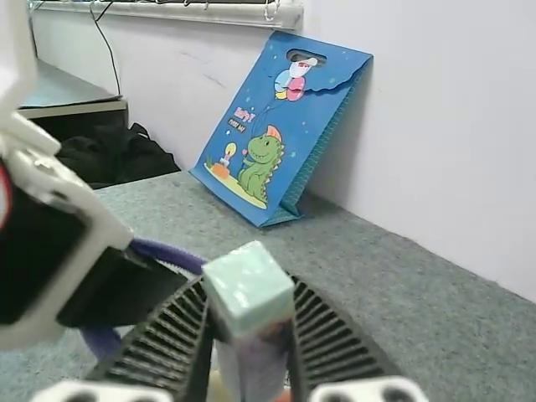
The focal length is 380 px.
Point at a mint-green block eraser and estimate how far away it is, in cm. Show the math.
Pixel: (249, 292)
Edges: (231, 252), (266, 325)
Span in the image = sqrt((266 - 231)**2 + (325 - 252)**2) = 81 px
Real span ~ 2.3 cm
Distance from the camera = focal length * real span / span in the image = 380 * 2.3 / 81 = 10.8 cm
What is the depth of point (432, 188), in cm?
46.0
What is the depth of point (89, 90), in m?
1.285
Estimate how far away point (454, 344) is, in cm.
34.4
